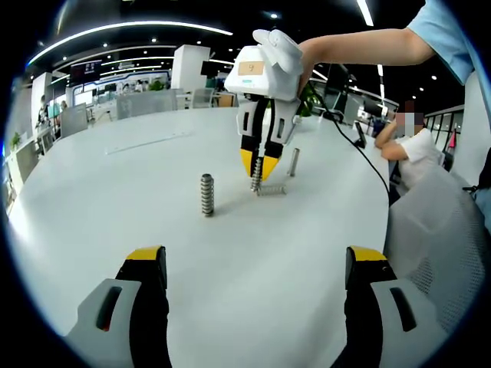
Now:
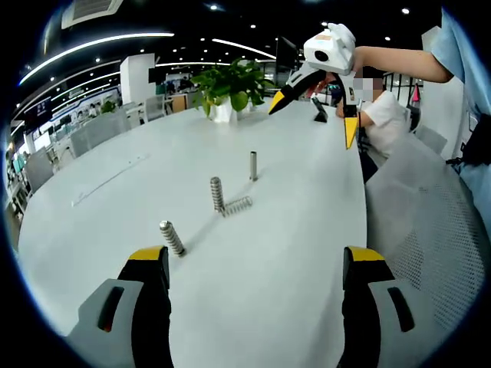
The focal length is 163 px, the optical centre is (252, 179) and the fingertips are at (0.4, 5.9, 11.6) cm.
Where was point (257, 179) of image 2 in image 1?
[294, 176]
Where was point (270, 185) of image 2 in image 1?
[305, 184]
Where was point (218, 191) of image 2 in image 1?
[259, 171]
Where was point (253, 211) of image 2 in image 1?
[285, 200]
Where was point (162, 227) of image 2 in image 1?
[203, 179]
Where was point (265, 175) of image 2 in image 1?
[302, 175]
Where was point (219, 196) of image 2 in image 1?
[258, 176]
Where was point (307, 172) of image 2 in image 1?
[340, 183]
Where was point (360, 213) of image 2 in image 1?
[380, 227]
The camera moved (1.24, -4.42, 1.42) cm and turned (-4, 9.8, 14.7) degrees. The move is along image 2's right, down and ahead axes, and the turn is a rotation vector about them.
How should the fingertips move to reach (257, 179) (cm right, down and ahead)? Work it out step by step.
Match in image 1: (294, 176)
Lens distortion: small
Without the rotation = (294, 176) rotated by (4, -9.8, -14.7) degrees = (262, 158)
Shift in y = 158 - 179 = -21 px
Pixels from centre = 158 - 179 = -21 px
Depth = (focal length * move down - pixels from centre * move ahead) / shift = (163 * (-4.42) - (-21) * 1.42) / (-21) = (-720.46 - (-29.82)) / (-21) = -690.64 / (-21) = 32.9 cm
Right of the camera = (x - centre x) * depth / focal length = (257 - 252) * 32.9 / 163 = 1.0 cm
Down from the camera = (y - centre y) * depth / focal length = (179 - 179) * 32.9 / 163 = 0.0 cm
From the fingertips = (right, down, depth) - fingertips = (1.0, 0.0, 32.9) - (0.4, 5.9, 11.6) = (0.6, -5.9, 21.3) cm
Between the fingers? no
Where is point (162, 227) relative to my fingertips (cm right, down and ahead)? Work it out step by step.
Match in image 1: (203, 179)
Lens distortion: too large to triangulate
Depth: about 14.6 cm
Right of the camera: about -9.4 cm
Down from the camera: about 5.0 cm
From the fingertips = (right, down, depth) - fingertips = (-9.4, 5.0, 14.6) - (0.4, 5.9, 11.6) = (-9.8, -0.9, 3.0) cm
Between the fingers? no
